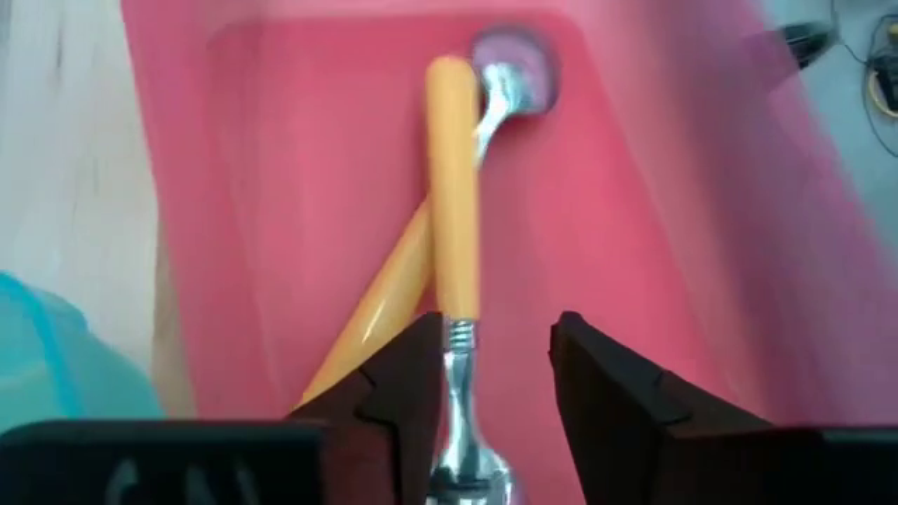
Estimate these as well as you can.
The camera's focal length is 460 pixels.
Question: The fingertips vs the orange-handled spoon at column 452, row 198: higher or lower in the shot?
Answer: lower

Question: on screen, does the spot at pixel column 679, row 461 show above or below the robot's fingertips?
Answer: below

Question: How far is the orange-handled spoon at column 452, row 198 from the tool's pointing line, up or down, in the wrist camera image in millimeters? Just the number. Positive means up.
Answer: 21

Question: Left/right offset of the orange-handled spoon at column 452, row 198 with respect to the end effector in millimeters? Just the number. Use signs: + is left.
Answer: 12

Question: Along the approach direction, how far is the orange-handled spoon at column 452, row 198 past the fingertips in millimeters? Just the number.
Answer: 49

